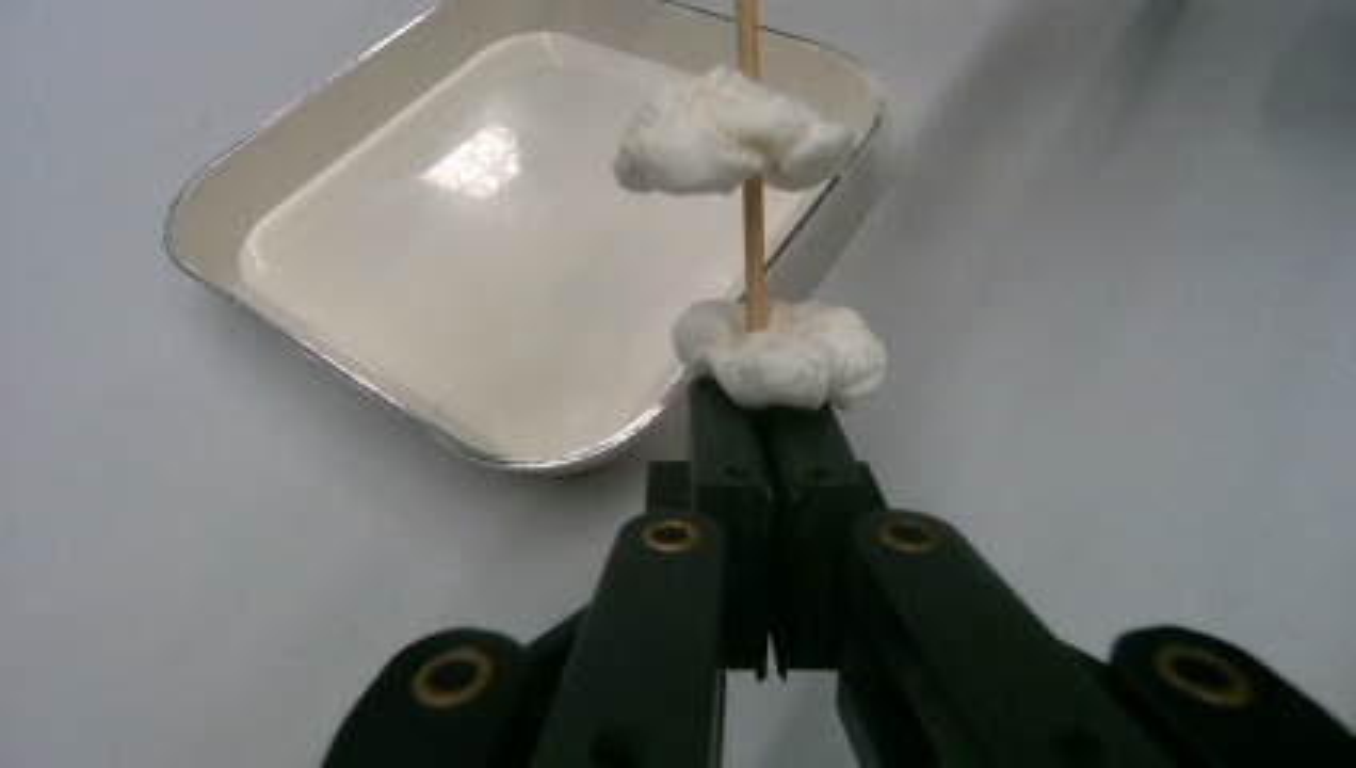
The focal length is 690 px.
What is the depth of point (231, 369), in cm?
17.0
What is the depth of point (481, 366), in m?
0.162
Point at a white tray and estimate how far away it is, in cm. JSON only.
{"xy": [420, 228], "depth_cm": 19.0}
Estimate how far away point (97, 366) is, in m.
0.174
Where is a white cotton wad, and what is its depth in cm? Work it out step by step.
Pixel: (717, 132)
Endpoints: (728, 68), (735, 186)
Span in the image = √((735 - 728)² + (186 - 68)²) = 118 px
Real span ≈ 1.7 cm
Distance from the camera = focal length · real span / span in the image = 690 · 1.7 / 118 = 9.9 cm
